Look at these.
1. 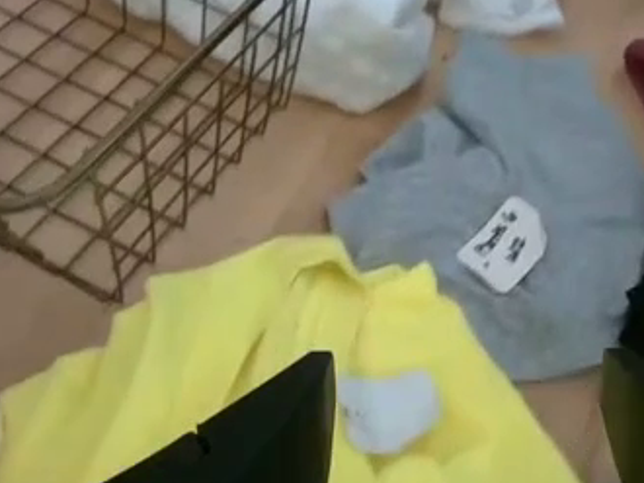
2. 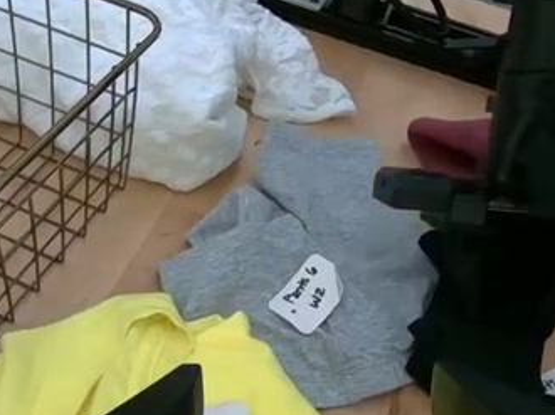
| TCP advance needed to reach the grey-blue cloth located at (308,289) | 0.233 m |
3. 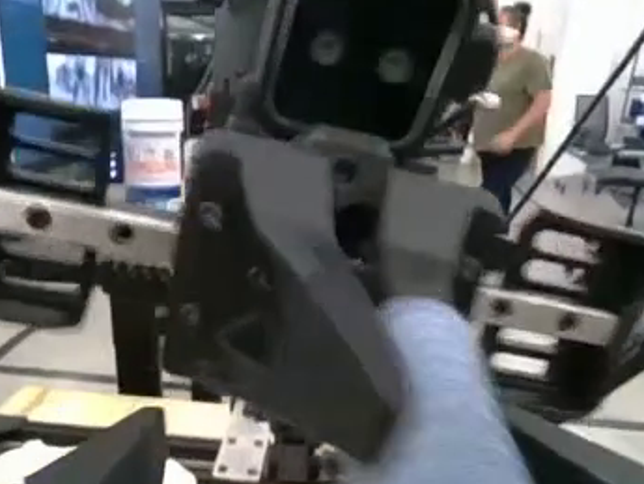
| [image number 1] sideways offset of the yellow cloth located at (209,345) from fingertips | Left: 0.090 m |
